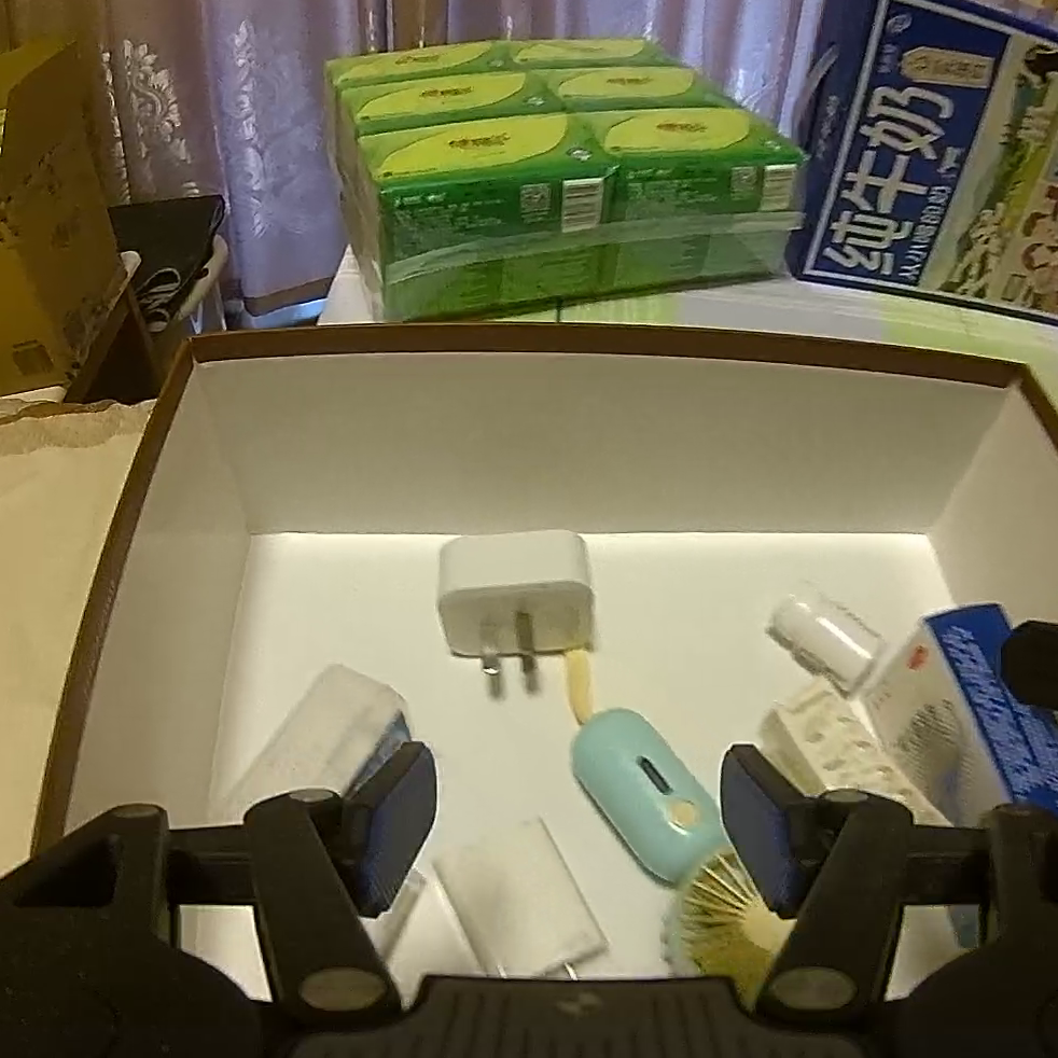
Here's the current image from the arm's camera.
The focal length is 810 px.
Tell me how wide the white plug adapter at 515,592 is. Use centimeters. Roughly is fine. 6 cm
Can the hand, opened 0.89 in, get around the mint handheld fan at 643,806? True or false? False
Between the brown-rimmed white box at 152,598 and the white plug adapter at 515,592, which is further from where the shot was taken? The white plug adapter
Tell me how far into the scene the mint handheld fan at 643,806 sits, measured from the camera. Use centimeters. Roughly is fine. 27 cm
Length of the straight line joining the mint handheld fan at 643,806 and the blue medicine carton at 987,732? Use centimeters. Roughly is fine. 12 cm
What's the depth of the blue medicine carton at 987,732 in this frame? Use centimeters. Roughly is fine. 25 cm
